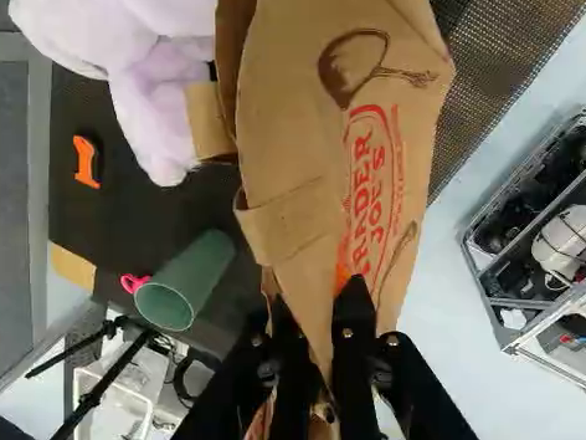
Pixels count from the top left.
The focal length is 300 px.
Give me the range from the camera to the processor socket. I can't tell, because I don't see any processor socket.
